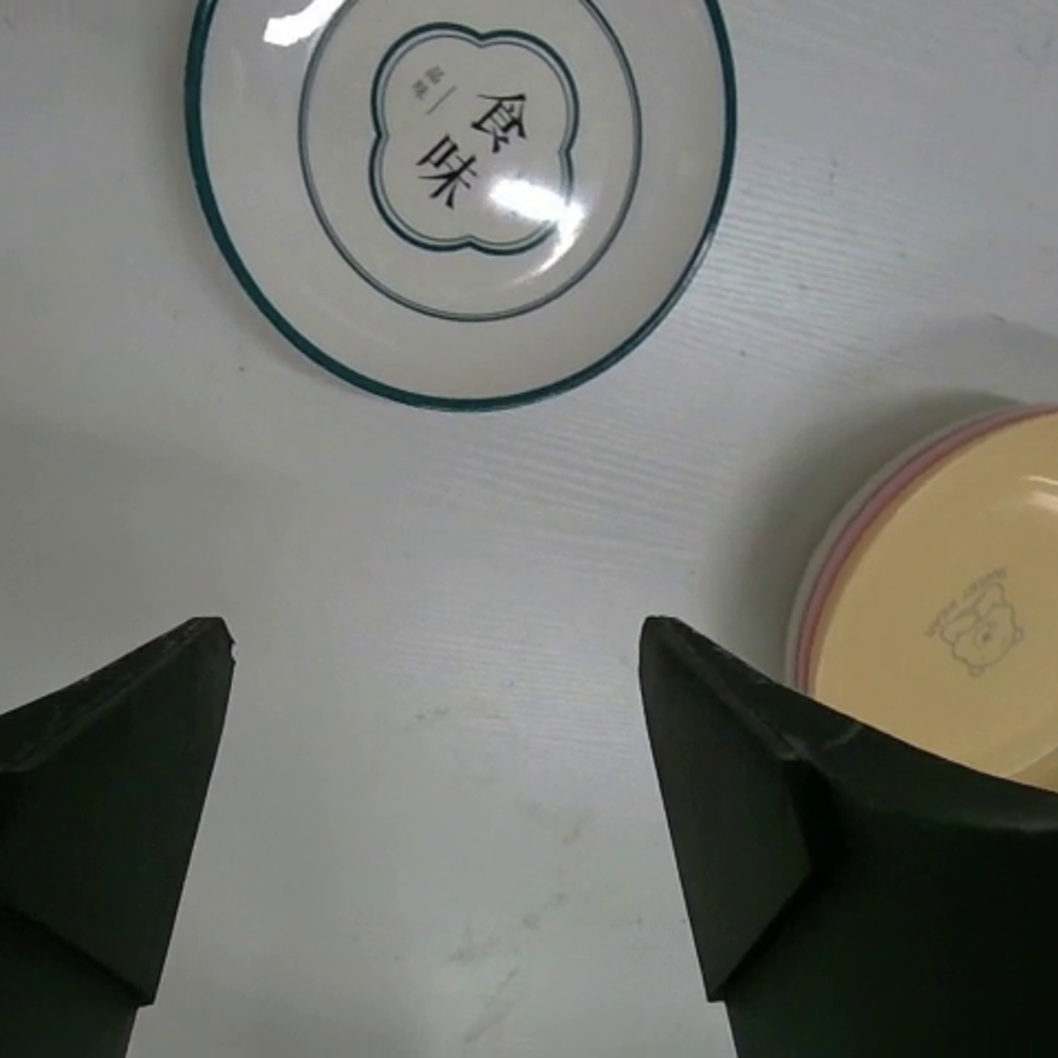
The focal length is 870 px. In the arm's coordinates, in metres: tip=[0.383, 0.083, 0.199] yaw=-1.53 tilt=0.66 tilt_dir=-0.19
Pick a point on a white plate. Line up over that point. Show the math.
White plate: pixel (463, 197)
Spot straight below the gripper: (365, 464)
Error right in the image: about 0.037 m
Error up in the image: about 0.094 m
Image right, in the arm's axes = (cos(yaw), sin(yaw)) = (cos(-1.53), sin(-1.53)) = (0.041, -0.999)
Image up, in the arm's axes = (-sin(yaw), cos(yaw)) = (0.999, 0.041)
Move = error right * image right + error up * image up = 0.037 * (0.041, -0.999) + 0.094 * (0.999, 0.041) = (0.095, -0.033) m
New position = tip + move = (0.383, 0.083) + (0.095, -0.033) = (0.478, 0.050) m
Length of the move = sqrt(0.095^2 + (-0.033)^2) = 0.101 m
Already lined up (within 0.02 m)? 0.101 >= 0.02, so no
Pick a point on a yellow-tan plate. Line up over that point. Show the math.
Yellow-tan plate: pixel (992, 618)
Spot straight below the gripper: (365, 464)
Error right in the image: about 0.267 m
Error up in the image: about -0.075 m
Image right, in the arm's axes = (cos(yaw), sin(yaw)) = (cos(-1.53), sin(-1.53)) = (0.041, -0.999)
Image up, in the arm's axes = (-sin(yaw), cos(yaw)) = (0.999, 0.041)
Move = error right * image right + error up * image up = 0.267 * (0.041, -0.999) + (-0.075) * (0.999, 0.041) = (-0.064, -0.270) m
New position = tip + move = (0.383, 0.083) + (-0.064, -0.270) = (0.319, -0.187) m
Length of the move = sqrt((-0.064)^2 + (-0.270)^2) = 0.277 m
Already lined up (within 0.02 m)? 0.277 >= 0.02, so no
